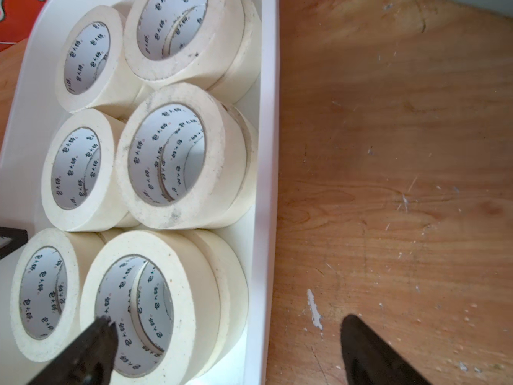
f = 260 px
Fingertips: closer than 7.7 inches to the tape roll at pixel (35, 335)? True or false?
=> False
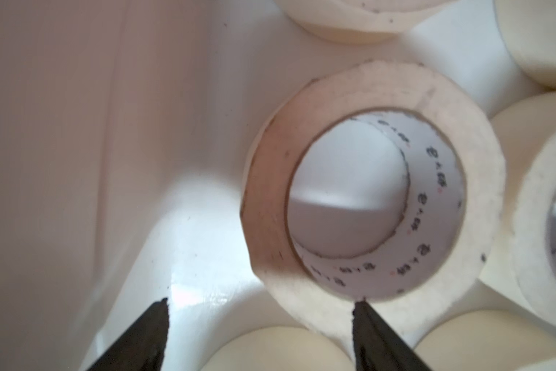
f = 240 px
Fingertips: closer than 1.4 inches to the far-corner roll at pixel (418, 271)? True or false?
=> False
